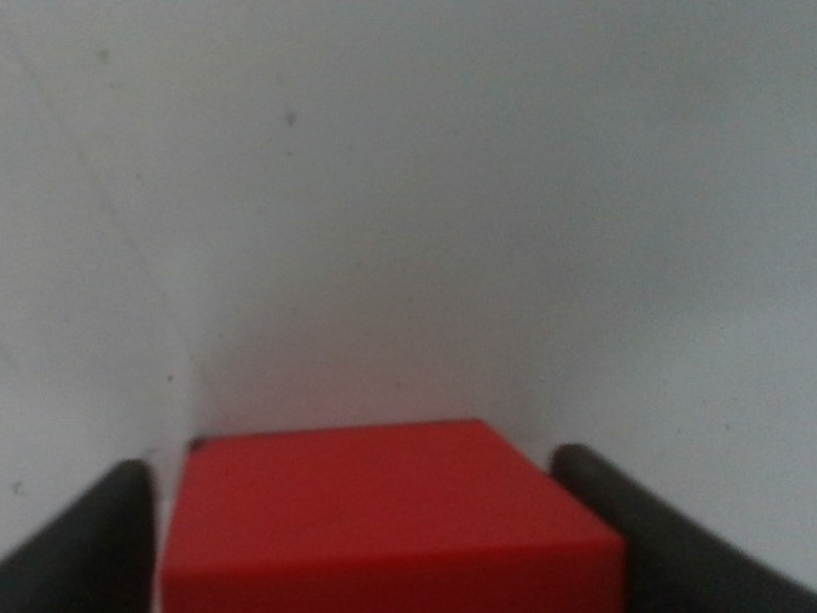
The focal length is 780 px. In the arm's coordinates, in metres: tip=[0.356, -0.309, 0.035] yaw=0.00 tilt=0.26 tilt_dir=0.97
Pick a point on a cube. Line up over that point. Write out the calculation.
Cube: pixel (390, 529)
Going straight down, the gripper lands at: (352, 514)
Gap right in the image ≈ 0.001 m
Gap up in the image ≈ 0.008 m
Image right, in the arm's axes = (cos(yaw), sin(yaw)) = (cos(0.00), sin(0.00)) = (1.000, 0.000)
Image up, in the arm's axes = (-sin(yaw), cos(yaw)) = (0.000, 1.000)
Move = gap right · image right + gap up · image up = 0.001 · (1.000, 0.000) + 0.008 · (0.000, 1.000) = (0.001, 0.008) m
Target = tip + move = (0.356, -0.309) + (0.001, 0.008) = (0.357, -0.301) m
Length of the move = √(0.001² + 0.008²) = 0.008 m
Lined up before moving (within 0.02 m)? 0.008 < 0.02, so yes
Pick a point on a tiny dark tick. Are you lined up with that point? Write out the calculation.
Tiny dark tick: pixel (170, 378)
Going straight down, the gripper lands at: (352, 514)
Gap right in the image ≈ -0.027 m
Gap up in the image ≈ 0.019 m
Image right, in the arm's axes = (cos(yaw), sin(yaw)) = (cos(0.00), sin(0.00)) = (1.000, 0.000)
Image up, in the arm's axes = (-sin(yaw), cos(yaw)) = (0.000, 1.000)
Move = gap right · image right + gap up · image up = -0.027 · (1.000, 0.000) + 0.019 · (0.000, 1.000) = (-0.027, 0.019) m
Target = tip + move = (0.356, -0.309) + (-0.027, 0.019) = (0.329, -0.290) m
Length of the move = √((-0.027)² + 0.019²) = 0.033 m
Lined up (within 0.02 m)? 0.033 ≥ 0.02, so no
